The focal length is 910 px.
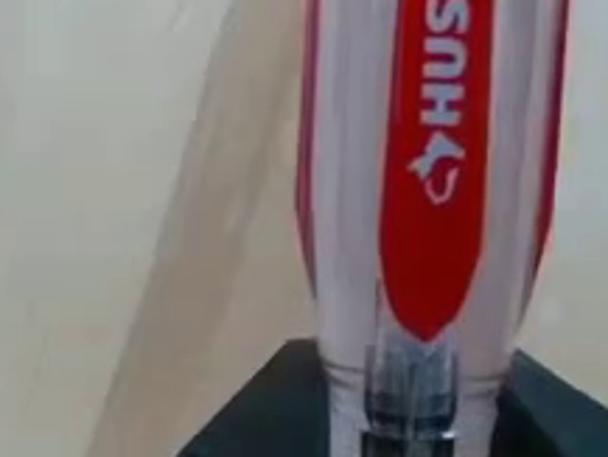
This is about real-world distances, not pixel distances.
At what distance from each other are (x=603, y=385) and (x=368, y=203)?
0.323 feet

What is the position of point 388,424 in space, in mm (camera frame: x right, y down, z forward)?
(8, 18, 85)

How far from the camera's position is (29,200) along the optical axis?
157 mm

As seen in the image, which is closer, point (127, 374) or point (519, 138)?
point (519, 138)

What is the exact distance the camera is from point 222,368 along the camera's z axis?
159mm

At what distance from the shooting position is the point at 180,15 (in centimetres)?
15.7

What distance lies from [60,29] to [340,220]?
9.3 centimetres

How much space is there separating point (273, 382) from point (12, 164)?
83 mm

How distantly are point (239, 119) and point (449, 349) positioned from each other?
8.4 cm

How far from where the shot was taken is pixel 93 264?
15.8 cm

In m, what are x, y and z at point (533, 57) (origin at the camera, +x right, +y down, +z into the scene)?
(0.020, -0.015, 0.079)

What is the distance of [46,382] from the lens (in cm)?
15.8

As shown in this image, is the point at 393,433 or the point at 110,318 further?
the point at 110,318

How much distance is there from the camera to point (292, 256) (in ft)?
0.521

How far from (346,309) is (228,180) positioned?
0.077m

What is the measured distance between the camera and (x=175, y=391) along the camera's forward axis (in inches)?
6.25

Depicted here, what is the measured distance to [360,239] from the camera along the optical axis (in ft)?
0.267

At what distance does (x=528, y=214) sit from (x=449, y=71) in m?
0.015

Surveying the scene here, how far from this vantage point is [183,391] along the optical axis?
0.159m

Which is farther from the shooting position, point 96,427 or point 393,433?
point 96,427

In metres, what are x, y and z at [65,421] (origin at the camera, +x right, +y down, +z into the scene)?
(-0.042, 0.034, 0.158)
